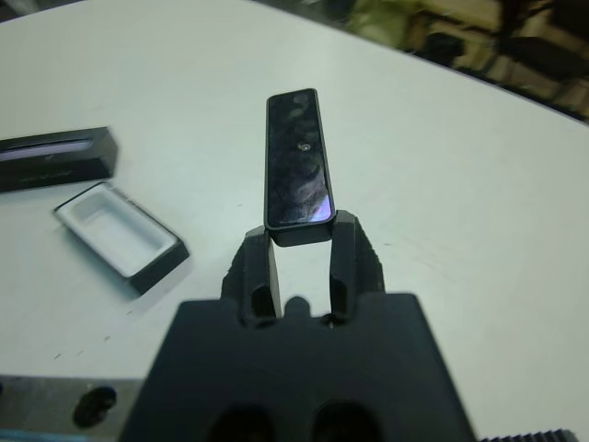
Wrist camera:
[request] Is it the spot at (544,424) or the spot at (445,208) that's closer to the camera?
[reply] spot at (544,424)
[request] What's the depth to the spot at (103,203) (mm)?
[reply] 244
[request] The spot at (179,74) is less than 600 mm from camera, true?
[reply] Yes
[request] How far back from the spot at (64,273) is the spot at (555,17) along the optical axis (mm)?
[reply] 1351
